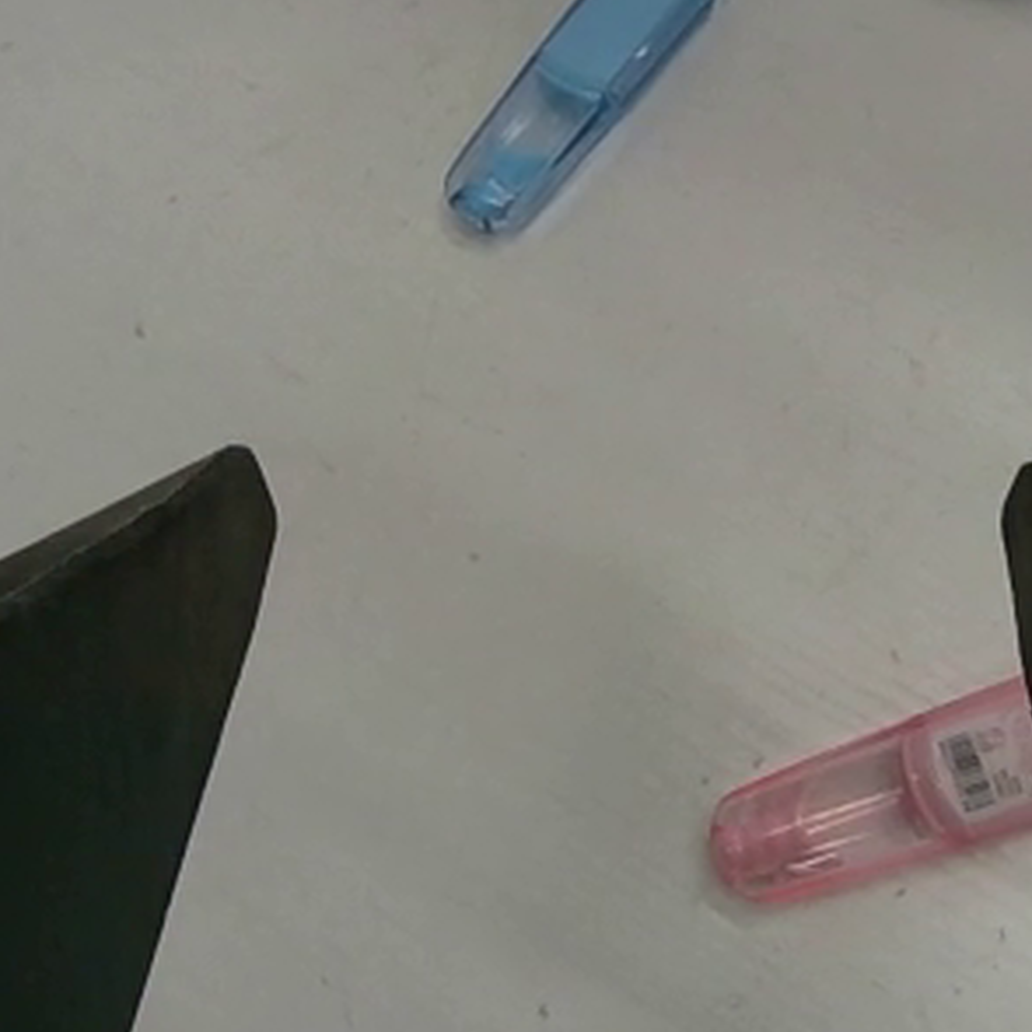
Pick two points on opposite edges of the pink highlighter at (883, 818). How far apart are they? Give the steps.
True size ~ 2.3 cm
Opposite edges: (858, 739), (898, 865)
Size in pixels = sqrt((898 - 858)**2 + (865 - 739)**2) = 132 px
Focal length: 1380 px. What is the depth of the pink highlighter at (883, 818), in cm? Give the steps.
Depth = focal length * true size / size in pixels = 1380 * 2.3 / 132 = 24.0 cm
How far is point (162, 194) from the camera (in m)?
0.325
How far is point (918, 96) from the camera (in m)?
0.322
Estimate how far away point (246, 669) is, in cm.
27.7
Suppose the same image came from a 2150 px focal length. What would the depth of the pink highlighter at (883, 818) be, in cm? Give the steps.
Depth = focal length * true size / size in pixels = 2150 * 2.3 / 132 = 37.5 cm
